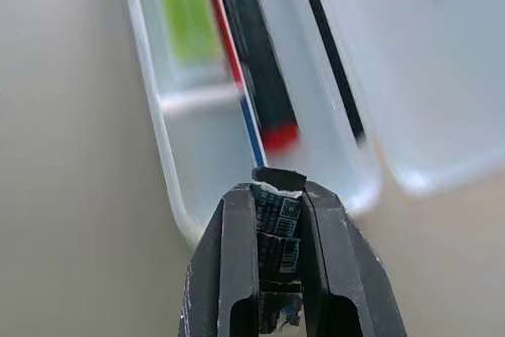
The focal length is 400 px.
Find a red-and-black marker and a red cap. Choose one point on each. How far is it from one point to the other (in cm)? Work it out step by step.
Red-and-black marker: at (254, 45), depth ≈ 17.2 cm
Red cap: at (281, 138), depth ≈ 16.9 cm
Gap in the image plane ≈ 4.2 cm
Depth gap = 17.2 - 16.9 = 0.3 cm
Distance = √(gap in the image plane² + depth gap²) = √(4.2² + 0.3²) = 4.2 cm
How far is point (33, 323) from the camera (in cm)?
14.0
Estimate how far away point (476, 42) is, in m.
0.21
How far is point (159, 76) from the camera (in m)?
0.18
